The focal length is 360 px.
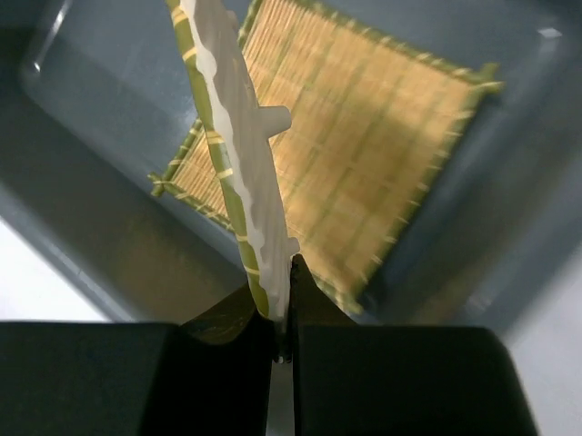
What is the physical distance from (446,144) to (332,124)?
0.089 meters

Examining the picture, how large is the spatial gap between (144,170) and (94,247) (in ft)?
0.454

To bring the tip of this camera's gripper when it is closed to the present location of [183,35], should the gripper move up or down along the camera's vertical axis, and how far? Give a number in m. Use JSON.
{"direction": "up", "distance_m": 0.053}

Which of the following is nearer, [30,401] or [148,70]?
[30,401]

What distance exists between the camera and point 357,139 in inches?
11.14

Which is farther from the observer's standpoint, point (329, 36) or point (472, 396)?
point (329, 36)

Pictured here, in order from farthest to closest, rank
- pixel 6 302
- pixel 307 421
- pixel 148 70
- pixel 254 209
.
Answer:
pixel 6 302 > pixel 148 70 > pixel 254 209 > pixel 307 421

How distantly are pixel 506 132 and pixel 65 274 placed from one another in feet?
1.062

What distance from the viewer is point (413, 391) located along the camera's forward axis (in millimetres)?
30

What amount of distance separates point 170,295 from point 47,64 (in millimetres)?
321

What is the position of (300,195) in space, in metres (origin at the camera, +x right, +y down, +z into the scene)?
(0.001, -0.016, 0.295)

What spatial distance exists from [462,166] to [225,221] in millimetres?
204

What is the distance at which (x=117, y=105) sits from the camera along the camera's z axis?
0.365m

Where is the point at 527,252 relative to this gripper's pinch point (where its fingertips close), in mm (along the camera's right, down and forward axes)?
(109, -2, 11)

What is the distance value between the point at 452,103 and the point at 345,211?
11.4 centimetres

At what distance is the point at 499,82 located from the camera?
276 mm

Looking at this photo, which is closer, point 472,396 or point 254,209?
point 472,396

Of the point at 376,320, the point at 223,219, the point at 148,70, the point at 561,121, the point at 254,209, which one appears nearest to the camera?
the point at 254,209

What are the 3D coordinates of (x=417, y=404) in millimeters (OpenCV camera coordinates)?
(10, 16, 30)

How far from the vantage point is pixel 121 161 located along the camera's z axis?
0.362 meters

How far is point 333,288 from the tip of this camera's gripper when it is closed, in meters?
0.152

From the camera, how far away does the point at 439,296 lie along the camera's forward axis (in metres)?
0.217

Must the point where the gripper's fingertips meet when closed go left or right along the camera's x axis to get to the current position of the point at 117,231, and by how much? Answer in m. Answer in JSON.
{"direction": "left", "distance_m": 0.131}

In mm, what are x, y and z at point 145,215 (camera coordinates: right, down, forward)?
(-133, 0, 308)

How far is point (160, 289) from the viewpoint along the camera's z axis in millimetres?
239

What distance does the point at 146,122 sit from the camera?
0.357m

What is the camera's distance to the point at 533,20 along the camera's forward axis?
0.270m
